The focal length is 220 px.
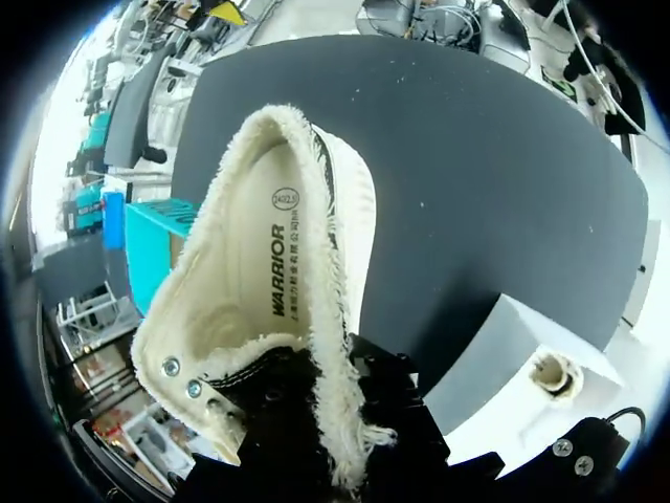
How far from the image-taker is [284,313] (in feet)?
0.371

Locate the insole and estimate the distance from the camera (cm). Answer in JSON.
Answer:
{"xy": [273, 261], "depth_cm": 11.1}

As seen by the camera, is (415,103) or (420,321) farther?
(420,321)

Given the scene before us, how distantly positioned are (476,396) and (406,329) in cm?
16.0

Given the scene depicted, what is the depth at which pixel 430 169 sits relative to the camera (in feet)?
0.882

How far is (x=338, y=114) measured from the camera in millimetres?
289

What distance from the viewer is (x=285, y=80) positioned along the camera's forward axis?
29.8 cm

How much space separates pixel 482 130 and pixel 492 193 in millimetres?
93

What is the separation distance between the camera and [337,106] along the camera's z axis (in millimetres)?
285

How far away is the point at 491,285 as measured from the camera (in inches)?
10.76

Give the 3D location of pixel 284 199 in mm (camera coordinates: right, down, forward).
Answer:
(-29, -29, 106)

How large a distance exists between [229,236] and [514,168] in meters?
0.346

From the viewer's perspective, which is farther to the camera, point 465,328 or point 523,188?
point 465,328

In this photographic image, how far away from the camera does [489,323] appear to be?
0.889ft

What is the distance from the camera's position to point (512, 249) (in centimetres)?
25.1

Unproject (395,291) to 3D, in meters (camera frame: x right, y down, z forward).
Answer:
(0.081, 0.051, 0.326)

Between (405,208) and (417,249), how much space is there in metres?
0.061

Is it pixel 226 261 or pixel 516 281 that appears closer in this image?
pixel 226 261
